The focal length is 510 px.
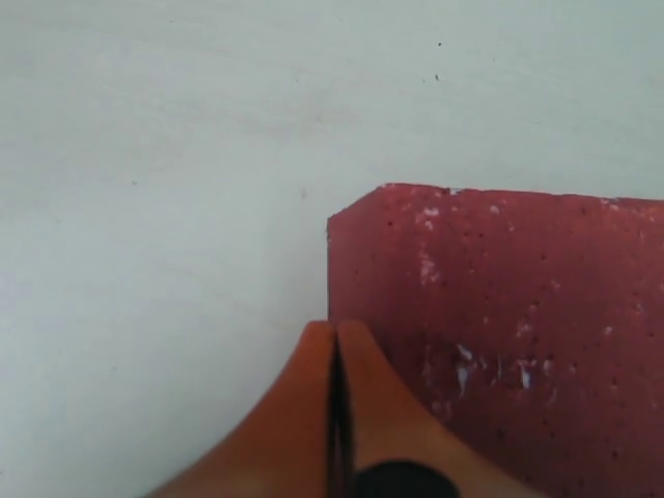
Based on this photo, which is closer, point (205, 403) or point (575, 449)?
point (575, 449)

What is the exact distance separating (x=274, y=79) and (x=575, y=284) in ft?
0.380

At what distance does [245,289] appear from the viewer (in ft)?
0.530

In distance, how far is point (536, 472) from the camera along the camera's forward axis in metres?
0.104

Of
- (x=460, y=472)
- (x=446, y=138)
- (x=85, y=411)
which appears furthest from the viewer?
(x=446, y=138)

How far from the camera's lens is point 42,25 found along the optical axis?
15.8cm

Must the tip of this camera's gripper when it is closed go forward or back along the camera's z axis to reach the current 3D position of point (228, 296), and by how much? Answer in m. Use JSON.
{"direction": "forward", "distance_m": 0.040}

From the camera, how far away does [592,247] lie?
0.118m

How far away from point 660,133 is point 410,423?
214mm

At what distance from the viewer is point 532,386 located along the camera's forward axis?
4.21 inches

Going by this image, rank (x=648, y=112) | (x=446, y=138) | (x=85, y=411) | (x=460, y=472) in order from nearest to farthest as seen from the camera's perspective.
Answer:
(x=460, y=472)
(x=85, y=411)
(x=446, y=138)
(x=648, y=112)

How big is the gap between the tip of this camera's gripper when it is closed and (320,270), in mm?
53

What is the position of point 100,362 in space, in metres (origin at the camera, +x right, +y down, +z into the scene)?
(-0.065, 0.039, 0.146)

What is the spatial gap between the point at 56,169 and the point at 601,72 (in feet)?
0.709

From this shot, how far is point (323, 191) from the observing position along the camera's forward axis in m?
0.175

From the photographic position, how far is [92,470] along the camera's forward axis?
0.462 ft

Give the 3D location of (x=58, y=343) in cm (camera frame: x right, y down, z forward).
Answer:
(-7.6, 3.3, 14.4)

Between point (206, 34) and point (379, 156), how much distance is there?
0.072 m

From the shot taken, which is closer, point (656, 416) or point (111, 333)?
point (656, 416)

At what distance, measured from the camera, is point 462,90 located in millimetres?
200

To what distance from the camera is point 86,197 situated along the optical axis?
153mm

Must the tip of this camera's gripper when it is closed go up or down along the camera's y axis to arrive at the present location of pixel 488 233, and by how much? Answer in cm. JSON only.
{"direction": "up", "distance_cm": 3.0}

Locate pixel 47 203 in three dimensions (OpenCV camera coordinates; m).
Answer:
(-0.082, -0.006, 0.149)

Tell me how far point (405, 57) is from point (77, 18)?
0.113 meters

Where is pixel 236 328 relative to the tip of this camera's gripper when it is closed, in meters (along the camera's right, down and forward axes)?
(-0.031, 0.000, 0.039)

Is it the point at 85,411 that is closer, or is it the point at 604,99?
the point at 85,411
